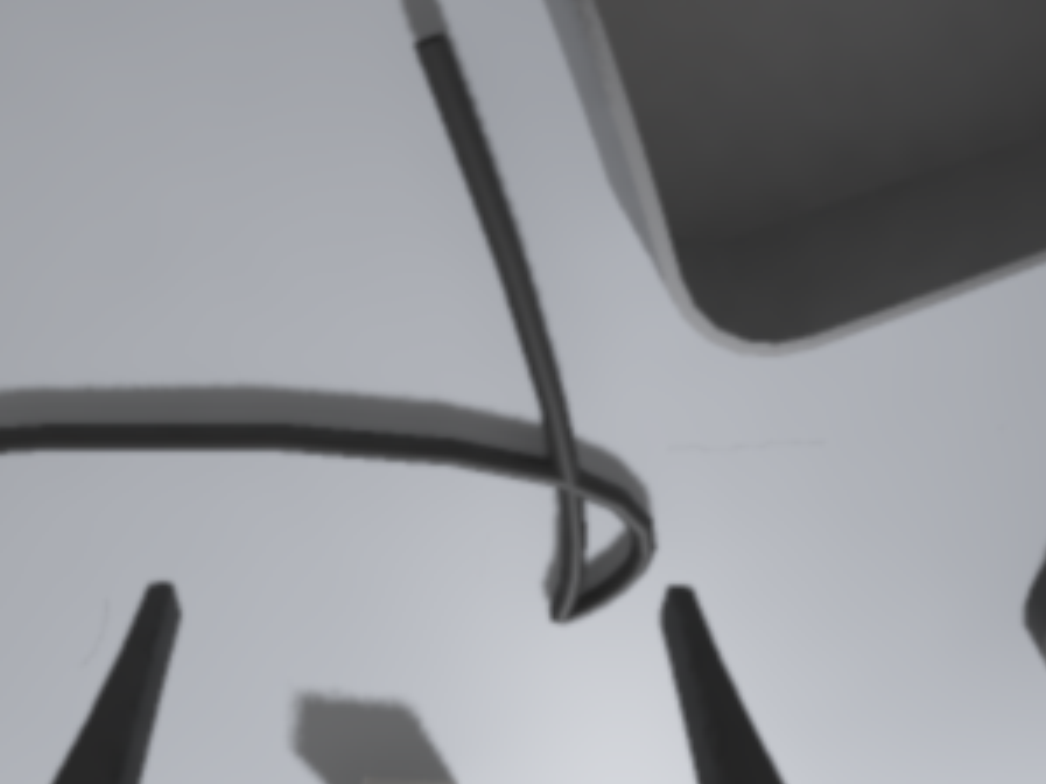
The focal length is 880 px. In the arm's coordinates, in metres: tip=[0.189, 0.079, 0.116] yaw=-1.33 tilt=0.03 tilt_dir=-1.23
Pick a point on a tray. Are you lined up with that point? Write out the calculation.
Tray: at (932, 61)
Spot straight below the gripper: (412, 350)
Error right in the image ≈ 0.103 m
Error up in the image ≈ 0.071 m
Image right, in the arm's axes = (cos(yaw), sin(yaw)) = (cos(-1.33), sin(-1.33)) = (0.238, -0.971)
Image up, in the arm's axes = (-sin(yaw), cos(yaw)) = (0.971, 0.238)
Move = error right · image right + error up · image up = 0.103 · (0.238, -0.971) + 0.071 · (0.971, 0.238) = (0.093, -0.083) m
Target = tip + move = (0.189, 0.079) + (0.093, -0.083) = (0.282, -0.004) m
Distance to move = √(0.093² + (-0.083)²) = 0.125 m
Lined up (within 0.02 m)? 0.125 ≥ 0.02, so no
